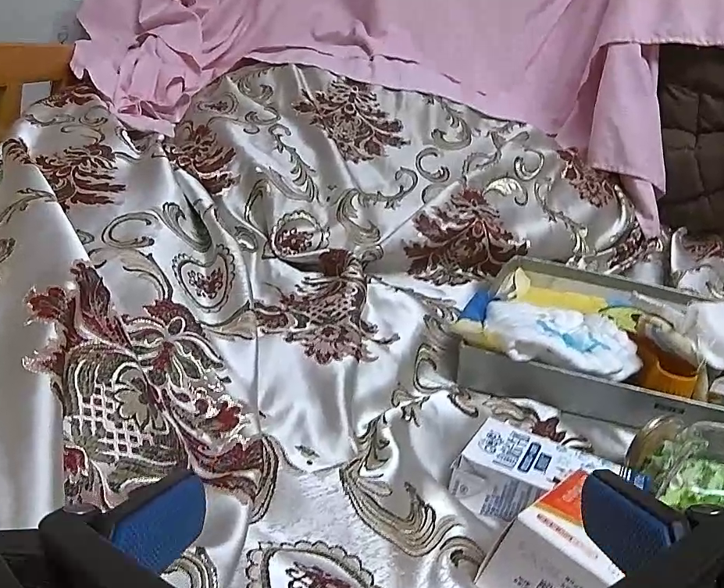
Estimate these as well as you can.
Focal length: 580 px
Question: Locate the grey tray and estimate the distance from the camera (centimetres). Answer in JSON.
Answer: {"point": [575, 394], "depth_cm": 42}

